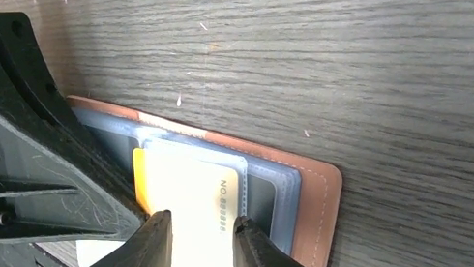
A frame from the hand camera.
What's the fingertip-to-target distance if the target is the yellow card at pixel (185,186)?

23 millimeters

